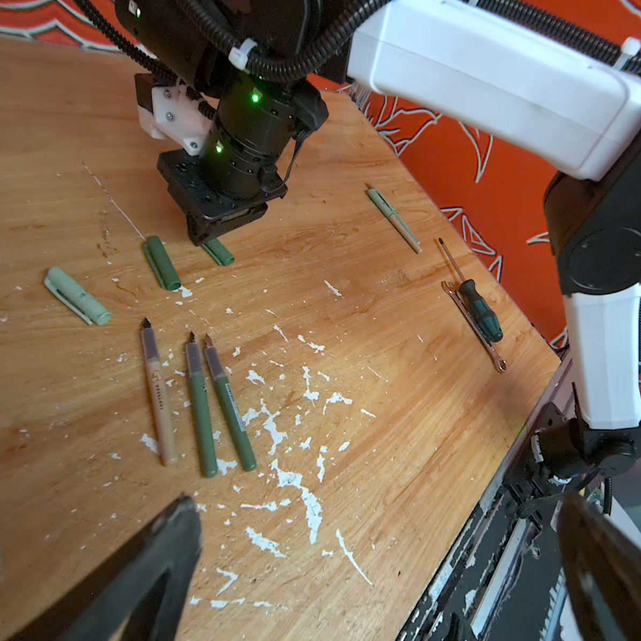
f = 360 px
From the camera's view, is it false that the pale green pen cap near (77, 289) is to the right of the gripper? Yes
Suppose a robot drags the pale green pen cap near (77, 289) a little to the left. Relative to the image, is that toward the centre or away from the centre? Away from the centre
Tapping the dark green pen cap near (161, 262) on its left edge sends it which way, toward the centre or away from the centre of the image? Toward the centre
